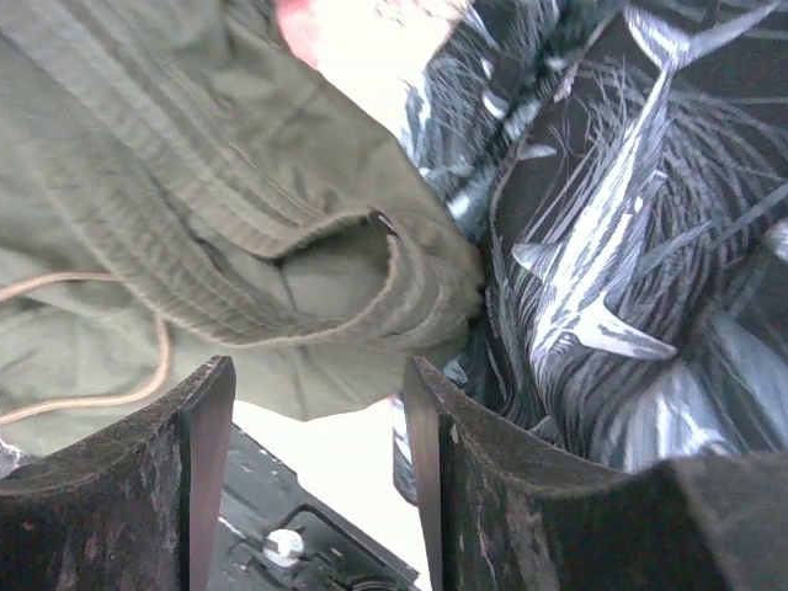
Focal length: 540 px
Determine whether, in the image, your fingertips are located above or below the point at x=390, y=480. above
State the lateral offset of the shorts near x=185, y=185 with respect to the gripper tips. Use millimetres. 84 millimetres left
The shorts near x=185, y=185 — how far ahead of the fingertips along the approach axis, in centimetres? roughly 16.6 centimetres
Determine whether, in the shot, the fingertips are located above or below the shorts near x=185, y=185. below
